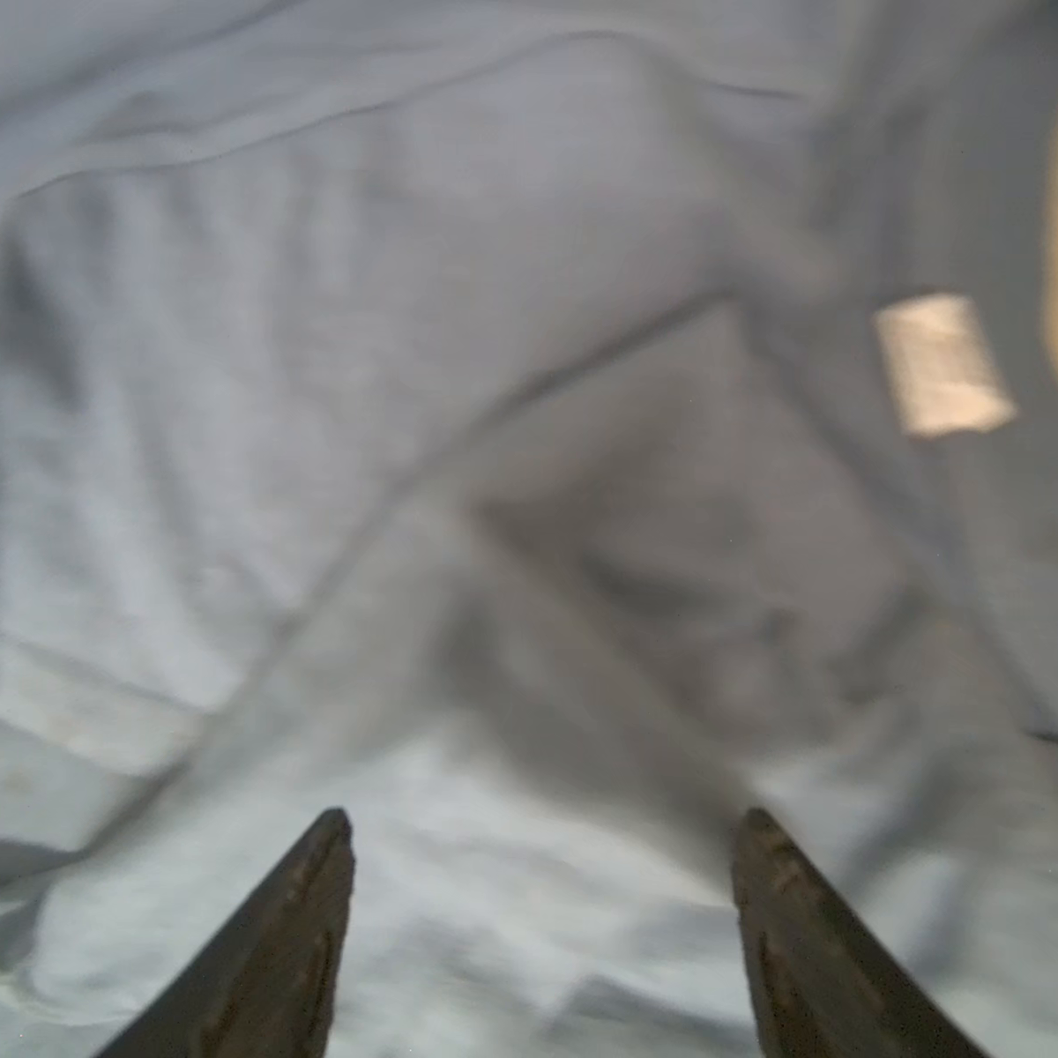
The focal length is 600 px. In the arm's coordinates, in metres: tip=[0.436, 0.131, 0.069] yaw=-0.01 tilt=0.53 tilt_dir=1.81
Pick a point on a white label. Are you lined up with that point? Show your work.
White label: pixel (951, 394)
Where the gripper would land: (567, 757)
Offset right in the image ≈ 0.088 m
Offset up in the image ≈ 0.079 m
Image right, in the arm's axes = (cos(yaw), sin(yaw)) = (cos(-0.01), sin(-0.01)) = (1.000, -0.010)
Image up, in the arm's axes = (-sin(yaw), cos(yaw)) = (0.010, 1.000)
Move = offset right × image right + offset up × image up = 0.088 × (1.000, -0.010) + 0.079 × (0.010, 1.000) = (0.089, 0.078) m
Target = tip + move = (0.436, 0.131) + (0.089, 0.078) = (0.525, 0.209) m
Length of the move = √(0.089² + 0.078²) = 0.118 m
Lined up (within 0.02 m)? 0.118 ≥ 0.02, so no
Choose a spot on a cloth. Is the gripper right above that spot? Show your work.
Cloth: pixel (304, 428)
Where the gripper would land: (567, 757)
Offset right in the image ≈ -0.064 m
Offset up in the image ≈ 0.075 m
Image right, in the arm's axes = (cos(yaw), sin(yaw)) = (cos(-0.01), sin(-0.01)) = (1.000, -0.010)
Image up, in the arm's axes = (-sin(yaw), cos(yaw)) = (0.010, 1.000)
Move = offset right × image right + offset up × image up = -0.064 × (1.000, -0.010) + 0.075 × (0.010, 1.000) = (-0.063, 0.076) m
Target = tip + move = (0.436, 0.131) + (-0.063, 0.076) = (0.373, 0.207) m
Length of the move = √((-0.063)² + 0.076²) = 0.099 m
Lined up (within 0.02 m)? 0.099 ≥ 0.02, so no
